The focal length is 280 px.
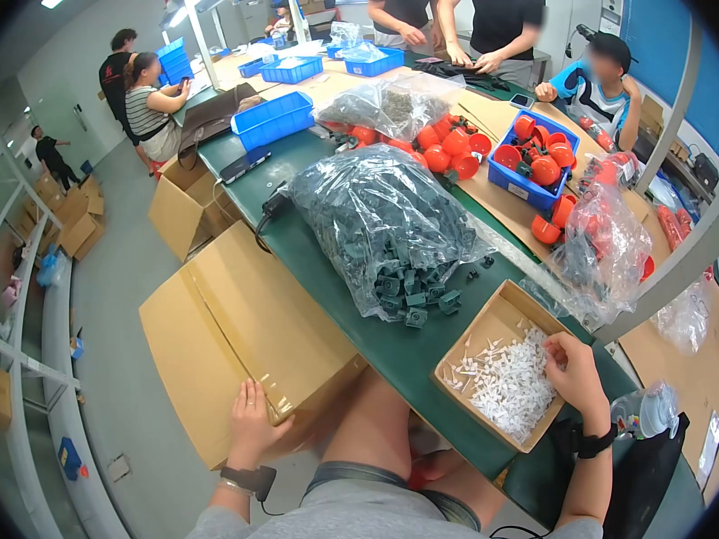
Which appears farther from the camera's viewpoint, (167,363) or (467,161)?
(467,161)

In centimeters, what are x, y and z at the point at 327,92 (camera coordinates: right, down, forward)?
(-12.2, -69.7, 92.4)

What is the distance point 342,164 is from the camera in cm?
47.1

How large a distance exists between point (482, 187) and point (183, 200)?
35.24 inches

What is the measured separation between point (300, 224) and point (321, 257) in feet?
0.304

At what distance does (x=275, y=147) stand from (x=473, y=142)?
0.543 meters

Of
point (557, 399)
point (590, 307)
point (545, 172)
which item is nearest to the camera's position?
point (557, 399)

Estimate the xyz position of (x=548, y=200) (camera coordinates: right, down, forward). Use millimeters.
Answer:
(399, -147, 471)

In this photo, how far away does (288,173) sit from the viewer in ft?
2.103

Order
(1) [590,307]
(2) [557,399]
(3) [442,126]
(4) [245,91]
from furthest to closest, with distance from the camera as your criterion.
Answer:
(4) [245,91]
(3) [442,126]
(1) [590,307]
(2) [557,399]

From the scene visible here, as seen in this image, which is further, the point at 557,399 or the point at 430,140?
the point at 430,140

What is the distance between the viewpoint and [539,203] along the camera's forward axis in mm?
499

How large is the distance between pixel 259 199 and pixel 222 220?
0.885ft

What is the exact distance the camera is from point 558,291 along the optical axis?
14.76 inches

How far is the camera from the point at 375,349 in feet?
1.292

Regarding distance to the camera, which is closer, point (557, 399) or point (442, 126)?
point (557, 399)

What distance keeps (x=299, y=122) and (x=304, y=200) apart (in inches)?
15.56

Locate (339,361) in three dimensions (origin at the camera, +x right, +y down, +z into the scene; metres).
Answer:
(-0.034, 0.163, 0.467)

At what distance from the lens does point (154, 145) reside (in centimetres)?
123.6

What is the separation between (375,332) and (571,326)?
350mm

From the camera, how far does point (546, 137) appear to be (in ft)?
1.655

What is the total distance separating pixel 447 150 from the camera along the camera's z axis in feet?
1.745

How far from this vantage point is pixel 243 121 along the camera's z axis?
766 mm
